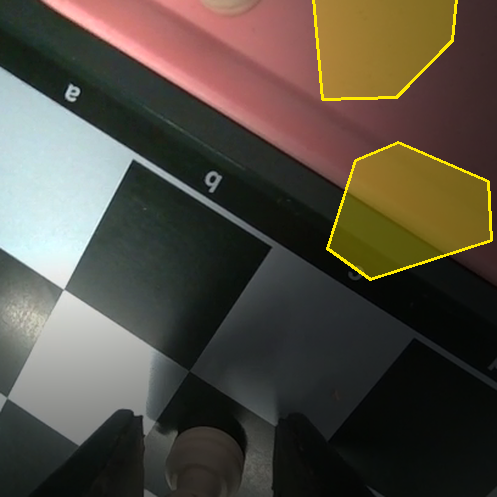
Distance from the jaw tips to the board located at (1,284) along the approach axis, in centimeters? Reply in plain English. The forward offset of the board located at (1,284) from the gripper's fingertips along the approach axis is 1.9 cm.
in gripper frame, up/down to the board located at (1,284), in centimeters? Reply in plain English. The up/down offset of the board located at (1,284) from the tool axis, in the end effector's frame, is 2.4 cm up.
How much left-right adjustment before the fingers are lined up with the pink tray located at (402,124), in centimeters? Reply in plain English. To be in line with the pink tray located at (402,124), the fingertips should slide 3.7 cm to the right.
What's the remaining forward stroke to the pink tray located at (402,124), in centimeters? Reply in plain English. The fingertips would draw level with the pink tray located at (402,124) after a forward move of 2.6 cm.
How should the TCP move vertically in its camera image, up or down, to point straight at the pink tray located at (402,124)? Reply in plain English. For the jaws to point directly at the pink tray located at (402,124), the camera frame direction is up.
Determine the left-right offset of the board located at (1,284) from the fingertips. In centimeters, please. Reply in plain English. The lateral offset of the board located at (1,284) from the gripper fingertips is 4.6 cm to the left.
